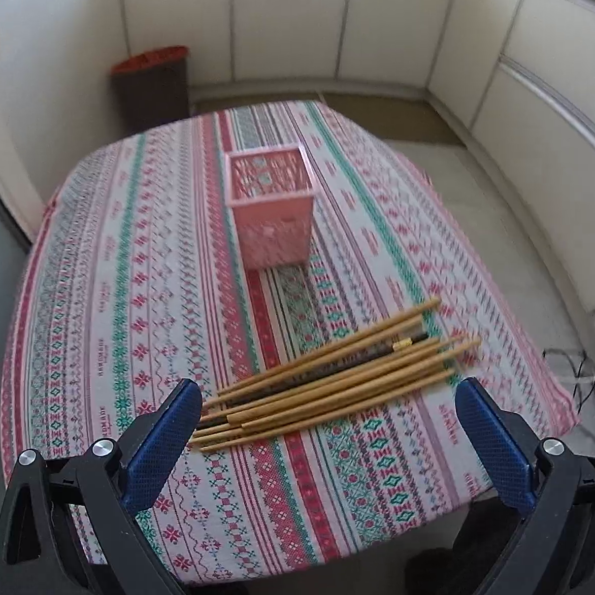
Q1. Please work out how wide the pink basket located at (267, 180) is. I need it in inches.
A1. 2.6in.

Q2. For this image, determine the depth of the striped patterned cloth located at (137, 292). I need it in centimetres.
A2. 28.5cm.

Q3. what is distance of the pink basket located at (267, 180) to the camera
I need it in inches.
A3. 11.5in.

